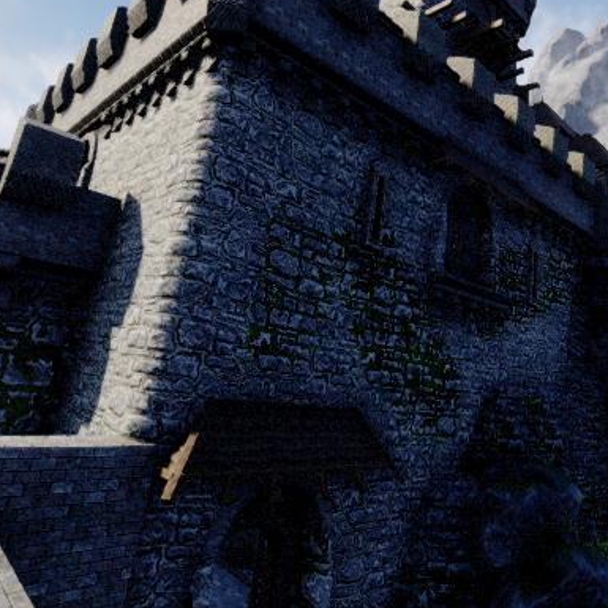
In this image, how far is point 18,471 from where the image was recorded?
9239mm

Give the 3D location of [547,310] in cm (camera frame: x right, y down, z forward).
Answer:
(1030, 26, 2052)

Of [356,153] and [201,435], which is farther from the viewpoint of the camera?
[356,153]

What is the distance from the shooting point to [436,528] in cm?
1532

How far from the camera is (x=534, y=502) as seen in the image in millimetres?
14954

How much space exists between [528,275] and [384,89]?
10165mm

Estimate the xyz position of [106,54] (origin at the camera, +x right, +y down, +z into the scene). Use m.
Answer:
(-6.71, -8.58, 17.22)

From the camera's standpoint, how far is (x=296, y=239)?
12572 millimetres

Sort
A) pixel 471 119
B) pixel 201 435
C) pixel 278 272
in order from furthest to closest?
pixel 471 119 → pixel 278 272 → pixel 201 435

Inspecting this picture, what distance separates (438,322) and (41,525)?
11.1 m

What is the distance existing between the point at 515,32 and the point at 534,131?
48.2 feet

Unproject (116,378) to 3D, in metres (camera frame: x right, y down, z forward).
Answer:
(-3.94, 1.49, 11.81)

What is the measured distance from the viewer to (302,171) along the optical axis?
41.5 ft

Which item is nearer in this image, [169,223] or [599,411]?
[169,223]

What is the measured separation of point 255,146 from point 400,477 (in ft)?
29.6

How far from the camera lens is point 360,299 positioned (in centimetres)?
1393

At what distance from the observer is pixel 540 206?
64.3ft

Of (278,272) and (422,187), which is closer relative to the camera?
(278,272)

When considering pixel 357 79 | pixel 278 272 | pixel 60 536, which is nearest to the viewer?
pixel 60 536

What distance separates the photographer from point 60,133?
521 inches

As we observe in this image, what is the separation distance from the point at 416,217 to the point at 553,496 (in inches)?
373

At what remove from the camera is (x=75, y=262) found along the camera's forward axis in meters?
13.9

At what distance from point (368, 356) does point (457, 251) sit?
6012 millimetres
